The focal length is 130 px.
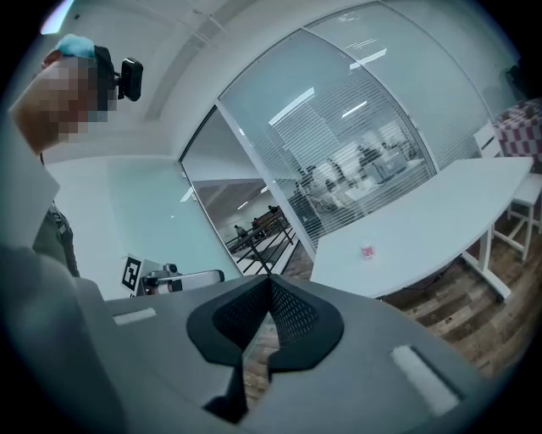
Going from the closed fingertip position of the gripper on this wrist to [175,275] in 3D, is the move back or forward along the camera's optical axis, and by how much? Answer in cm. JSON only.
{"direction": "forward", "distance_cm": 9.3}

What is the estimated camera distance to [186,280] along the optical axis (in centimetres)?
17.5

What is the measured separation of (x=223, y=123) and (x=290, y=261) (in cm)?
261.0

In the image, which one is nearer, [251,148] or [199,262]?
[251,148]

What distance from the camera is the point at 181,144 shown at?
1.243 meters

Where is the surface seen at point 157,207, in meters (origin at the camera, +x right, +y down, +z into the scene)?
(-1.130, -0.048, 0.989)

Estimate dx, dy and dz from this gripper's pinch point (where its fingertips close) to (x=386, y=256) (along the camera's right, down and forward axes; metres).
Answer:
(0.406, 0.102, 0.240)

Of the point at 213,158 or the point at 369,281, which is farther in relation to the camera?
the point at 213,158

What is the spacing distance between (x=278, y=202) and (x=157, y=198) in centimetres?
120.0

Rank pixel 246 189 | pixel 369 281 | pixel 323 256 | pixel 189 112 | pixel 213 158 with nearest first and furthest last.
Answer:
1. pixel 369 281
2. pixel 323 256
3. pixel 189 112
4. pixel 213 158
5. pixel 246 189

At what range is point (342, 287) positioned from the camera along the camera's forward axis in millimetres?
362

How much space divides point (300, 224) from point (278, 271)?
1.648m

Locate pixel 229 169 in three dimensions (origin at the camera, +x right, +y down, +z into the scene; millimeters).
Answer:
(-752, -724, 2060)

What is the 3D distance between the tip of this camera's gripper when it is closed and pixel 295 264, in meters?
2.468

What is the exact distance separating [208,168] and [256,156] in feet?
3.997

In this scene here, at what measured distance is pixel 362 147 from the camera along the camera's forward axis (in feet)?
2.167

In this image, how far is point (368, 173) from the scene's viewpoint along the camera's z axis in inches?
26.76

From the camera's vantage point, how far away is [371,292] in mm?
274

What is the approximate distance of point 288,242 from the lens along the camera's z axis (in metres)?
3.047

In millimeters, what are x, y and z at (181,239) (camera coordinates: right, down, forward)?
(-892, 267, 1075)

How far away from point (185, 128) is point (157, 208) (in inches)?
37.78

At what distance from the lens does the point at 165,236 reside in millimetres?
965

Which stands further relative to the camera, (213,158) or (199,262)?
(213,158)

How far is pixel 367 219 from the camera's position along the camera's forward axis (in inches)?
26.99

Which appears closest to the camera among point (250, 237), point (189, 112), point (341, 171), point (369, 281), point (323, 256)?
point (369, 281)

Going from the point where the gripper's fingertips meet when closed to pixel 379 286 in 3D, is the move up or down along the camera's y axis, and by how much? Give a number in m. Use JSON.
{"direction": "down", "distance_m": 0.161}

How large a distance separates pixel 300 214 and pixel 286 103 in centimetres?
83.2
